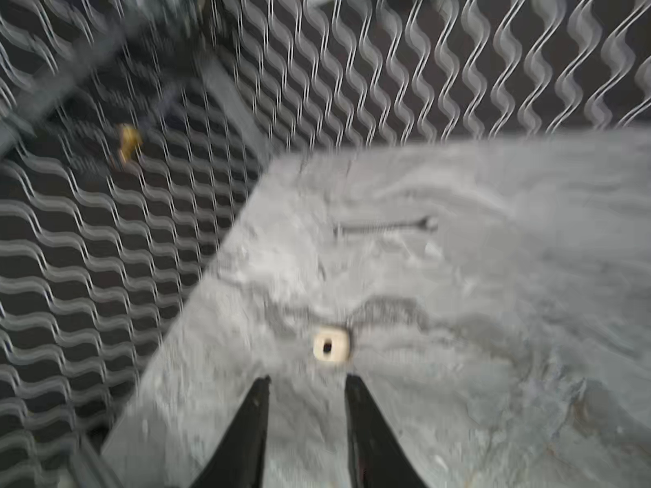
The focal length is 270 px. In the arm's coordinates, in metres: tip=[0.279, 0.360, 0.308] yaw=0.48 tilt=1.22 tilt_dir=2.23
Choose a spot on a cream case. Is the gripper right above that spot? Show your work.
Cream case: pixel (330, 347)
Spot straight below the gripper: (423, 454)
Offset right in the picture ≈ -0.094 m
Offset up in the picture ≈ 0.116 m
Picture right, in the arm's axes = (cos(yaw), sin(yaw)) = (cos(0.48), sin(0.48)) = (0.887, 0.462)
Picture up, in the arm's axes = (-sin(yaw), cos(yaw)) = (-0.462, 0.887)
Move = offset right * picture right + offset up * picture up = -0.094 * (0.887, 0.462) + 0.116 * (-0.462, 0.887) = (-0.137, 0.059) m
New position = tip + move = (0.279, 0.360) + (-0.137, 0.059) = (0.142, 0.419) m
Length of the move = sqrt((-0.137)^2 + 0.059^2) = 0.149 m
Lined up (within 0.02 m)? 0.149 >= 0.02, so no
